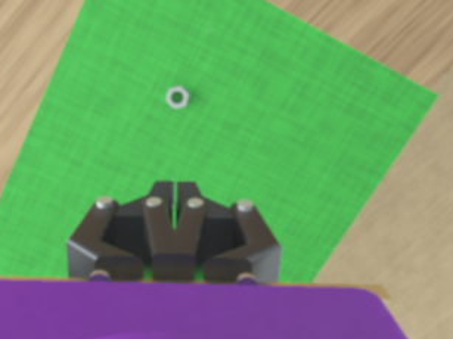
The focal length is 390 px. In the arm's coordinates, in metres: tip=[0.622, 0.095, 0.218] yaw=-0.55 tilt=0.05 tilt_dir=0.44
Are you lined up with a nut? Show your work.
Nut: pixel (177, 103)
Going straight down, the gripper lands at: (171, 90)
Offset right in the picture ~ 0.006 m
Offset up in the picture ~ -0.012 m
Picture right, in the arm's axes = (cos(yaw), sin(yaw)) = (cos(-0.55), sin(-0.55)) = (0.853, -0.523)
Picture up, in the arm's axes = (-sin(yaw), cos(yaw)) = (0.523, 0.853)
Move = offset right * picture right + offset up * picture up = 0.006 * (0.853, -0.523) + (-0.012) * (0.523, 0.853) = (-0.001, -0.013) m
Goal = tip + move = (0.622, 0.095) + (-0.001, -0.013) = (0.621, 0.082) m
Length of the move = sqrt((-0.001)**2 + (-0.013)**2) = 0.013 m
Lined up (within 0.02 m)? 0.013 < 0.02, so yes
